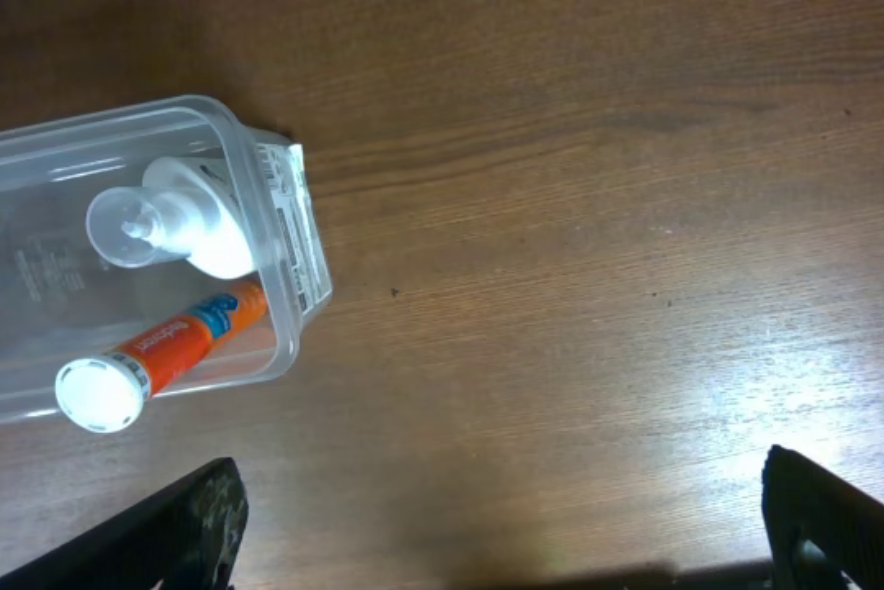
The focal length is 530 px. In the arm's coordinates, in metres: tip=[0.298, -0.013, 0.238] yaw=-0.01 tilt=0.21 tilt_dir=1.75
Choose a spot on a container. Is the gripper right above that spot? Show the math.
Container: at (61, 279)
Where the gripper would land: (500, 261)
Offset right in the image ~ -0.295 m
Offset up in the image ~ -0.015 m
Image right, in the arm's axes = (cos(yaw), sin(yaw)) = (cos(-0.01), sin(-0.01)) = (1.000, -0.010)
Image up, in the arm's axes = (-sin(yaw), cos(yaw)) = (0.010, 1.000)
Move = offset right * image right + offset up * image up = -0.295 * (1.000, -0.010) + (-0.015) * (0.010, 1.000) = (-0.295, -0.012) m
Target = tip + move = (0.298, -0.013) + (-0.295, -0.012) = (0.003, -0.025) m
Distance to move = sqrt((-0.295)**2 + (-0.012)**2) = 0.295 m
Lined up (within 0.02 m)? 0.295 >= 0.02, so no
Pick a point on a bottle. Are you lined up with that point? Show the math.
Bottle: at (184, 231)
Where the gripper would land: (500, 261)
Offset right in the image ~ -0.130 m
Offset up in the image ~ 0.031 m
Image right, in the arm's axes = (cos(yaw), sin(yaw)) = (cos(-0.01), sin(-0.01)) = (1.000, -0.010)
Image up, in the arm's axes = (-sin(yaw), cos(yaw)) = (0.010, 1.000)
Move = offset right * image right + offset up * image up = -0.130 * (1.000, -0.010) + 0.031 * (0.010, 1.000) = (-0.130, 0.032) m
Target = tip + move = (0.298, -0.013) + (-0.130, 0.032) = (0.168, 0.019) m
Distance to move = sqrt((-0.130)**2 + 0.032**2) = 0.134 m
Lined up (within 0.02 m)? 0.134 >= 0.02, so no
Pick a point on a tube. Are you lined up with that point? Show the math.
Tube: at (167, 348)
Where the gripper would land: (500, 261)
Offset right in the image ~ -0.153 m
Offset up in the image ~ -0.025 m
Image right, in the arm's axes = (cos(yaw), sin(yaw)) = (cos(-0.01), sin(-0.01)) = (1.000, -0.010)
Image up, in the arm's axes = (-sin(yaw), cos(yaw)) = (0.010, 1.000)
Move = offset right * image right + offset up * image up = -0.153 * (1.000, -0.010) + (-0.025) * (0.010, 1.000) = (-0.153, -0.023) m
Target = tip + move = (0.298, -0.013) + (-0.153, -0.023) = (0.145, -0.036) m
Distance to move = sqrt((-0.153)**2 + (-0.023)**2) = 0.155 m
Lined up (within 0.02 m)? 0.155 >= 0.02, so no
